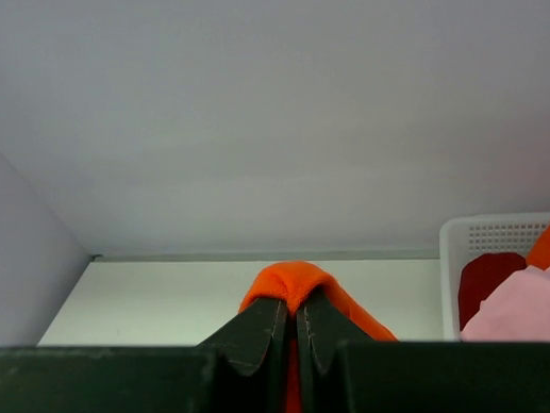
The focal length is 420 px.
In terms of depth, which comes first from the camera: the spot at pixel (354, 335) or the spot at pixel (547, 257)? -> The spot at pixel (354, 335)
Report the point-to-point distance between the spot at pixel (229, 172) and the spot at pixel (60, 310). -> 571 mm
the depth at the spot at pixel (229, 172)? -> 809 mm
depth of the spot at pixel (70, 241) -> 1072 mm
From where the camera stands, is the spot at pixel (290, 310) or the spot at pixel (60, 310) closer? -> The spot at pixel (290, 310)
